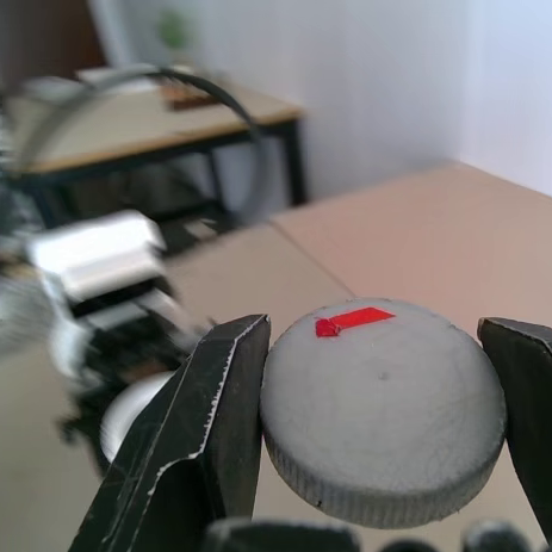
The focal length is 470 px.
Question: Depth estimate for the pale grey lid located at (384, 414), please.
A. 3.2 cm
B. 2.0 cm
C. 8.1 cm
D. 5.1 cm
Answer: C

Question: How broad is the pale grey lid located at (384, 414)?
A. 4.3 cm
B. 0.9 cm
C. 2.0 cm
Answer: A

